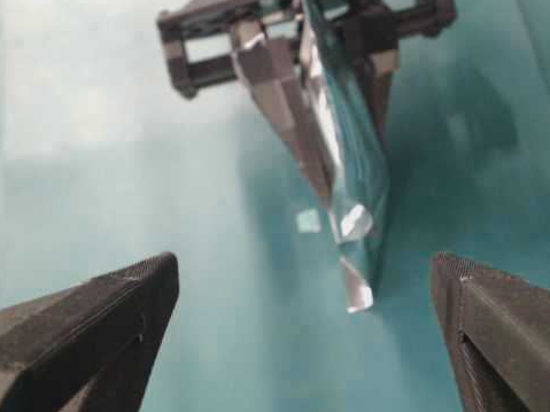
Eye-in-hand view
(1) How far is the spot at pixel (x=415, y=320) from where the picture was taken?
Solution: 39.7 cm or so.
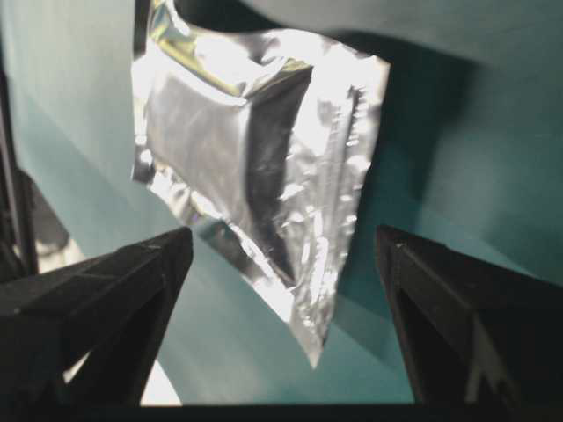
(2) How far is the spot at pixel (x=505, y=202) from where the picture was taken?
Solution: 16.3 cm or so.
